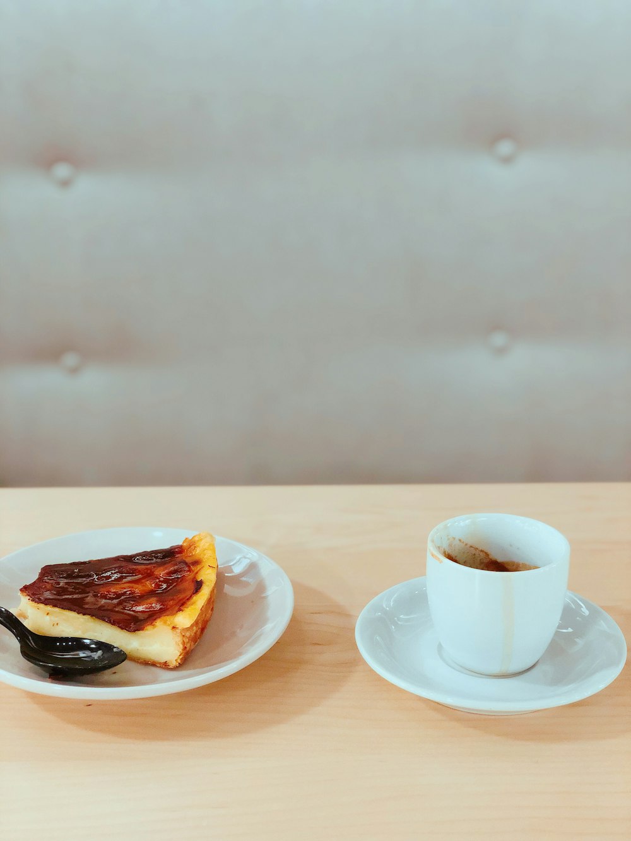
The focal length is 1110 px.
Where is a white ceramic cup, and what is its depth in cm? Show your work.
Pixel: (496, 598)
Edges: (488, 674), (507, 514)
Apparent span = sqrt((507 - 488)^2 + (674 - 514)^2) = 161 px
Actual span: about 7.0 cm
Distance = focal length * actual span / apparent span = 1110 * 7.0 / 161 = 48.3 cm
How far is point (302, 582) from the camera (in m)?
0.61
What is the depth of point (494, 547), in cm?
52.9
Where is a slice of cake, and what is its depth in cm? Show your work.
Pixel: (130, 600)
Edges: (16, 611), (213, 595)
Apparent span = sqrt((213 - 16)^2 + (611 - 595)^2) = 198 px
Actual span: about 9.4 cm
Distance = focal length * actual span / apparent span = 1110 * 9.4 / 198 = 52.7 cm
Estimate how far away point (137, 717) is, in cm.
48.1
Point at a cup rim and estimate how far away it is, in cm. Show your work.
Pixel: (491, 572)
Edges: (428, 540), (569, 545)
Apparent span = sqrt((569 - 428)^2 + (545 - 540)^2) = 141 px
Actual span: about 6.4 cm
Distance = focal length * actual span / apparent span = 1110 * 6.4 / 141 = 50.4 cm
